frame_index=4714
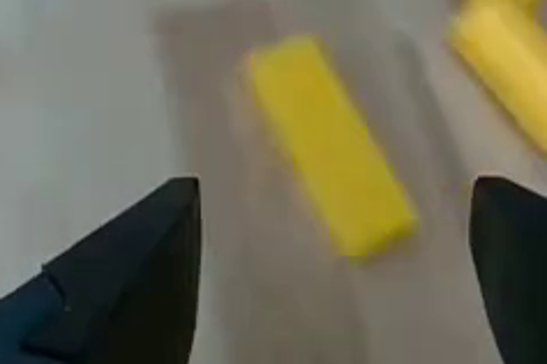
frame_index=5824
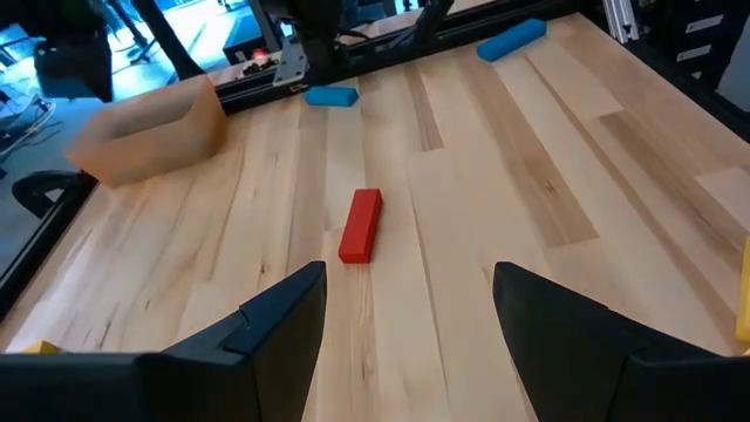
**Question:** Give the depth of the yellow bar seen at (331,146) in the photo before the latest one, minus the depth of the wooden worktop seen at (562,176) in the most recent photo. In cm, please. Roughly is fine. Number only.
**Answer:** -8

